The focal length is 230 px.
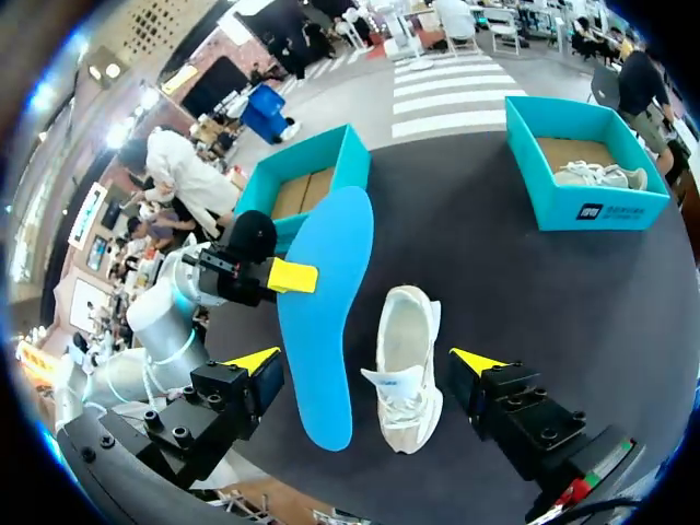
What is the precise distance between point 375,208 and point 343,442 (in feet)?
1.640

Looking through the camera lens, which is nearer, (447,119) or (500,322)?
(500,322)

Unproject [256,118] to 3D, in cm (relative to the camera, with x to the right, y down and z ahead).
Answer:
(-144.8, -200.1, 233.0)

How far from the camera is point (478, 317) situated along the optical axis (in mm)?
373

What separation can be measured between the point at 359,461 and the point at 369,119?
2619mm

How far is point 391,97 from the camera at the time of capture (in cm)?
211.2

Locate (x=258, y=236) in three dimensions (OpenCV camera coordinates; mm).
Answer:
(-127, -39, 252)

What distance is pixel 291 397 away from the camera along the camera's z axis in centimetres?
46.2

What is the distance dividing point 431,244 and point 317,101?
3664 millimetres

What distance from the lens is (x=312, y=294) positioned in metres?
0.184

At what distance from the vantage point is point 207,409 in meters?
0.049

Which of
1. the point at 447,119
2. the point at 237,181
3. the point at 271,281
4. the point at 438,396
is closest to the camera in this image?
the point at 271,281

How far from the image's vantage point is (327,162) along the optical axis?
66.4cm

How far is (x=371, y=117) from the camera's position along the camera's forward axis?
2.070 m

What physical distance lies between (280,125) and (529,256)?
3373 mm

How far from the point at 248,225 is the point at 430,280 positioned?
1.102 ft

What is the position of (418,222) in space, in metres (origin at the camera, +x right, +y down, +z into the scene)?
(0.117, -0.103, 0.494)

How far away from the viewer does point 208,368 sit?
0.222 feet

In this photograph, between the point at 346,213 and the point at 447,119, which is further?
the point at 447,119

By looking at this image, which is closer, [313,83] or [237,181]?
[237,181]

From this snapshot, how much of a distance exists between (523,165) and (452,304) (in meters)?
0.358

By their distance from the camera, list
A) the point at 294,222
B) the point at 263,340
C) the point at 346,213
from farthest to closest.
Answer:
the point at 263,340, the point at 294,222, the point at 346,213

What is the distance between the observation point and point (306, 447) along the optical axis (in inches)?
15.62
